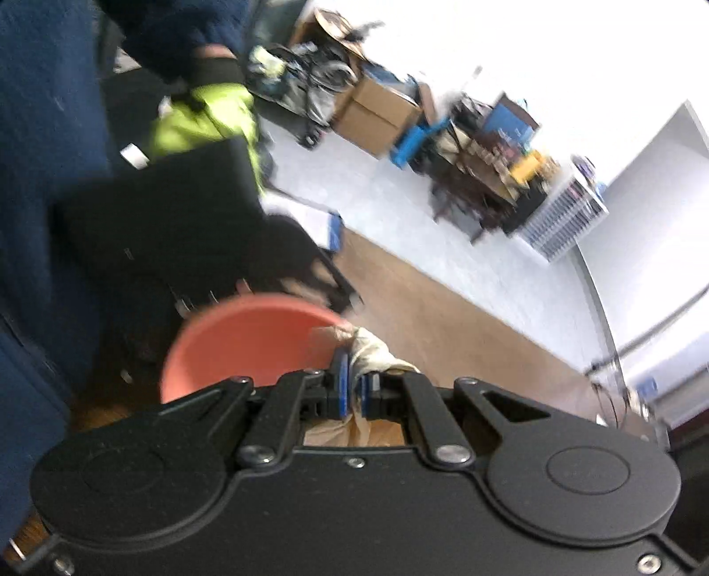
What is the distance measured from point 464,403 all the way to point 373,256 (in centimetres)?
40.4

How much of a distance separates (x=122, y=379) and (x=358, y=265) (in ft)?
1.068

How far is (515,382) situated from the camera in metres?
0.475

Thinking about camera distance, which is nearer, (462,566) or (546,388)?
(462,566)

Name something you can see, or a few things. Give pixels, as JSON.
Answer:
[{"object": "beige cloth", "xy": [370, 350]}, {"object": "white floor", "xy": [399, 186]}]

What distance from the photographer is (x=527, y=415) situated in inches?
2.89

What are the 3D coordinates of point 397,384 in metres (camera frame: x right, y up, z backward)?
(0.013, -0.029, -0.105)

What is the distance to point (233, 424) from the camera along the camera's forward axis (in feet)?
0.241

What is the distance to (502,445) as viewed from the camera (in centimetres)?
5.9

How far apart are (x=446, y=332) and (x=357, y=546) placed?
0.445 meters

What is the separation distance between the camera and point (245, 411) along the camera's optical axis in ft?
0.272

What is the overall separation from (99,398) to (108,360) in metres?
0.037

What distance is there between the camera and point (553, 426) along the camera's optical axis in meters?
0.062

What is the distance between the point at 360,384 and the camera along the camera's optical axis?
0.112 meters

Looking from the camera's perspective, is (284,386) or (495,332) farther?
(495,332)

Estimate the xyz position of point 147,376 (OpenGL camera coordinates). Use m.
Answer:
(-0.184, -0.071, -0.241)

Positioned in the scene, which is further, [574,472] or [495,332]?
[495,332]

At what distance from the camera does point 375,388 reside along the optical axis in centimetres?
10.7
